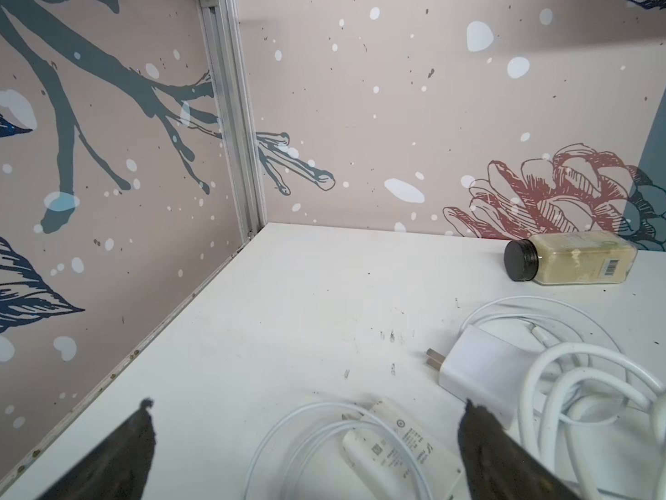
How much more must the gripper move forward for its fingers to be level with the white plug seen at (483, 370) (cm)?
9.7 centimetres

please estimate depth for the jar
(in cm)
31.6 centimetres

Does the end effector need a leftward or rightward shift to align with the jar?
right

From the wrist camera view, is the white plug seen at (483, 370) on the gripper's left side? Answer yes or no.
no

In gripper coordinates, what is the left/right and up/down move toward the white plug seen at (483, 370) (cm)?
right by 13.2 centimetres; down by 8.7 centimetres

